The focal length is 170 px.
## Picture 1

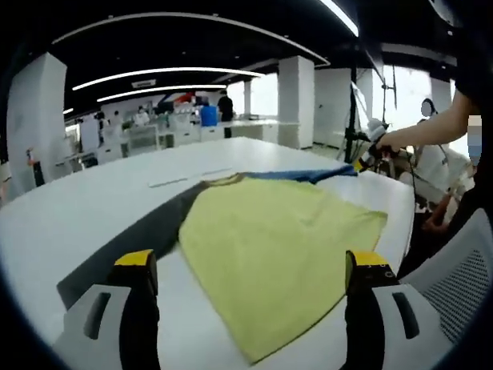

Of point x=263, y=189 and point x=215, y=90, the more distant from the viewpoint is point x=215, y=90.
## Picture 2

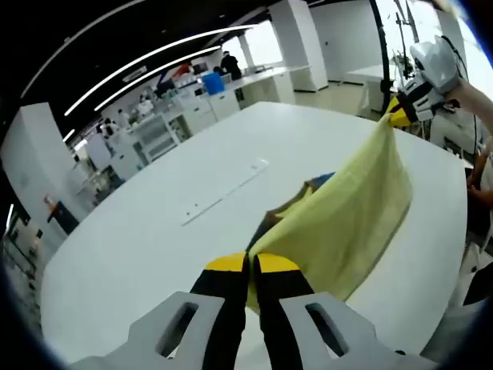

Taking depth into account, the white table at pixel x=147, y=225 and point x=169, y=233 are 11.7 centimetres apart.
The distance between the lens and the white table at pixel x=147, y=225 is 45.1 centimetres.
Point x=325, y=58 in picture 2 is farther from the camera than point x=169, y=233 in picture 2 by 306.4 centimetres.
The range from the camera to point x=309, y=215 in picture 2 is 13.1 centimetres.
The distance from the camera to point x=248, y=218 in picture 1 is 32.3 centimetres.
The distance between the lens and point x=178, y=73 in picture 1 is 440.1 centimetres.
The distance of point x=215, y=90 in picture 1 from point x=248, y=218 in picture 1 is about 670.2 centimetres.
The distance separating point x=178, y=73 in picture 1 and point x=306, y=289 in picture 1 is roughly 613.2 centimetres.
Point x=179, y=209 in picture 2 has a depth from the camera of 46.1 centimetres.
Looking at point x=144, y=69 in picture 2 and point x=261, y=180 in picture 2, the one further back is point x=144, y=69 in picture 2.
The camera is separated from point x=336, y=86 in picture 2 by 351.2 centimetres.
